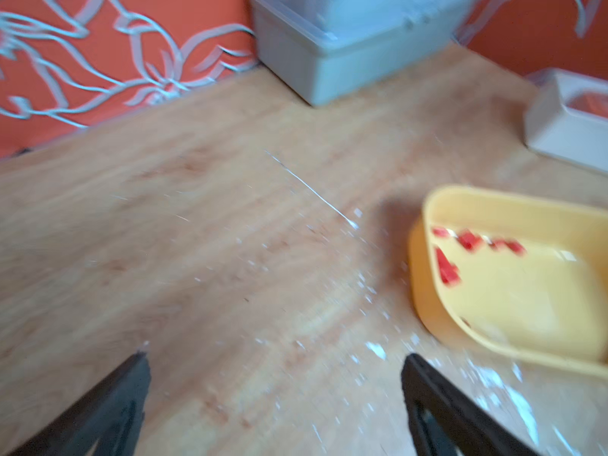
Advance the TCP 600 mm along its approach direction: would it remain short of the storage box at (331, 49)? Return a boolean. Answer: False
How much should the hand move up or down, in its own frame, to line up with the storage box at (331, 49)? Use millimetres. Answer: Up: 126 mm
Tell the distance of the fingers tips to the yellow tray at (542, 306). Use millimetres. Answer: 369 mm
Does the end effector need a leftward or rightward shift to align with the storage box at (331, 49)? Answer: Right
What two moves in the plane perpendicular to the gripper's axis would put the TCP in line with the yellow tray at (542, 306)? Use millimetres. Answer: Right: 310 mm and down: 125 mm
